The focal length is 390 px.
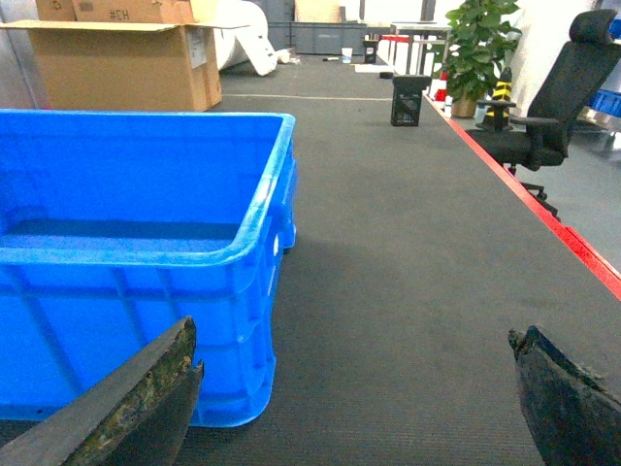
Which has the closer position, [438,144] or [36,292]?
[36,292]

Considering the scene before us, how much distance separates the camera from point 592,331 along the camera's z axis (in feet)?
1.310

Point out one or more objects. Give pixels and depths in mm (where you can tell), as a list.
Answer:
- small black bin (408,100): 1074 mm
- office chair (553,116): 2117 mm
- potted plant (475,49)

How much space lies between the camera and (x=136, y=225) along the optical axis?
1.831ft

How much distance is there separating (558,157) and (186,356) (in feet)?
8.115

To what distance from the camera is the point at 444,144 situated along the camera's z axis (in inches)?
37.60

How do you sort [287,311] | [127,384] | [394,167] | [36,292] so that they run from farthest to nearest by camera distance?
[394,167] > [287,311] > [36,292] > [127,384]

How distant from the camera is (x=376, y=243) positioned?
547 mm

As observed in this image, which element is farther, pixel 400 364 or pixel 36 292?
pixel 400 364

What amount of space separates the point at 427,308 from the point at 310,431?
7.52 inches

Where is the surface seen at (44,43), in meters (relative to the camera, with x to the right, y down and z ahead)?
(-0.783, -0.571, 1.122)

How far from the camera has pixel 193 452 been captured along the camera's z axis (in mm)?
291

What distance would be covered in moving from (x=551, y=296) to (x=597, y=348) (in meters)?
0.079

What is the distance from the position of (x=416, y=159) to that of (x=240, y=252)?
2.379 ft

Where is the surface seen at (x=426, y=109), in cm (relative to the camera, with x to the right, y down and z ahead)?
(35.7, -42.7, 125.9)

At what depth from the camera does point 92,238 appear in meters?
0.537

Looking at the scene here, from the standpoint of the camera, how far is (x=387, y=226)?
1.949 feet

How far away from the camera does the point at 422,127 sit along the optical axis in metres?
1.076
